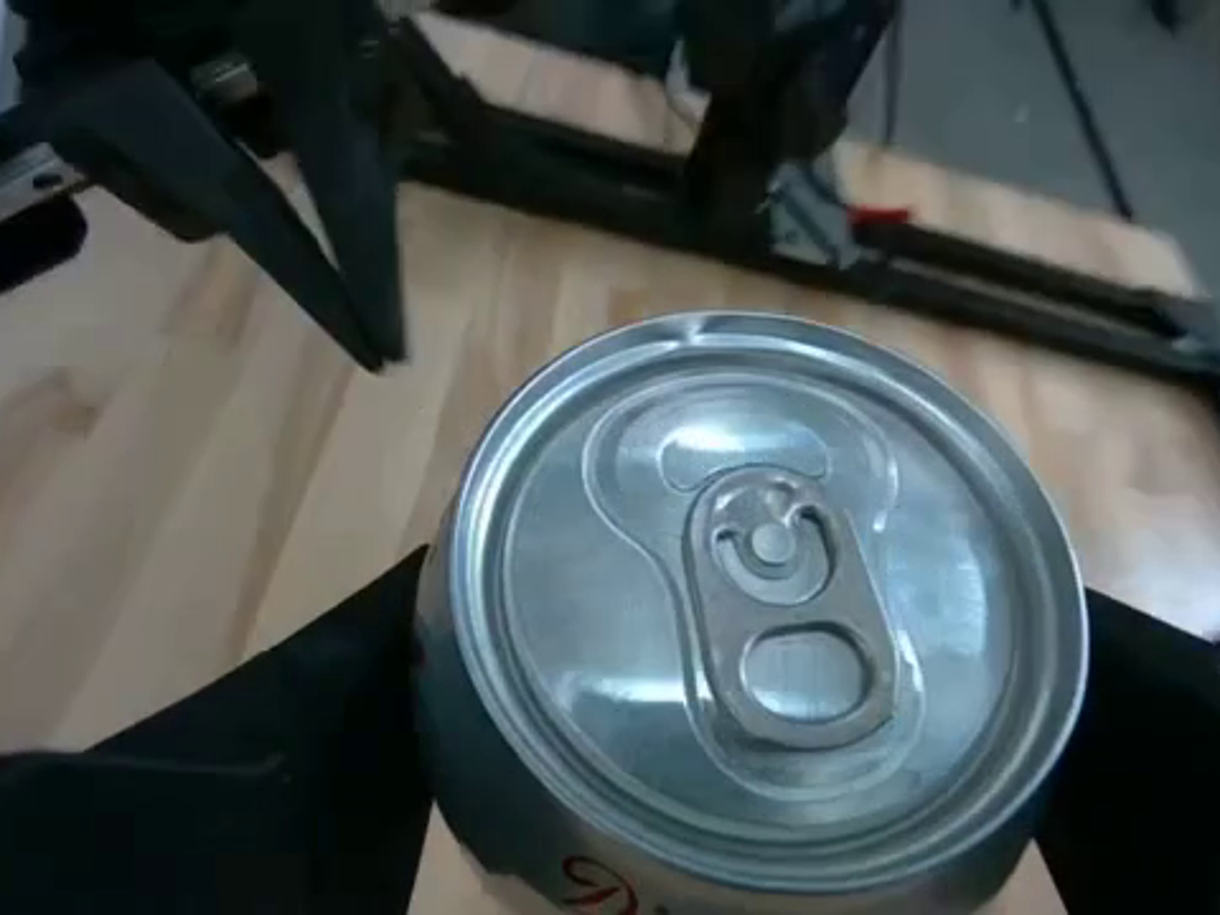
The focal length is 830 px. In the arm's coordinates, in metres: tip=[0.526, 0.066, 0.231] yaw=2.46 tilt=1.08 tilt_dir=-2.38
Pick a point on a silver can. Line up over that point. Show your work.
Silver can: pixel (779, 585)
Spot straight below the gripper: (738, 589)
Gap right in the image ≈ -0.005 m, after correcting for the viewing angle (in raw pixels, the point is right of the landing spot)
Gap up in the image ≈ -0.016 m
Image right, in the arm's axes = (cos(yaw), sin(yaw)) = (cos(2.46), sin(2.46)) = (-0.777, 0.630)
Image up, in the arm's axes = (-sin(yaw), cos(yaw)) = (-0.630, -0.777)
Move = gap right × image right + gap up × image up = -0.005 × (-0.777, 0.630) + (-0.016) × (-0.630, -0.777) = (0.014, 0.009) m
Target = tip + move = (0.526, 0.066) + (0.014, 0.009) = (0.540, 0.075) m
Length of the move = √(0.014² + 0.009²) = 0.017 m
Lined up before moving (within 0.02 m)? 0.017 < 0.02, so yes
